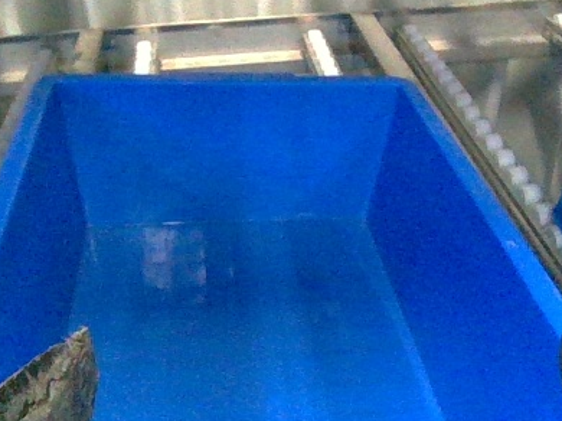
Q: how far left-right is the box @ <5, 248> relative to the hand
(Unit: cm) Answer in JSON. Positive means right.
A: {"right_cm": -18.9}
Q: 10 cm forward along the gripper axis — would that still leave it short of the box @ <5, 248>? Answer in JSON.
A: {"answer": true}
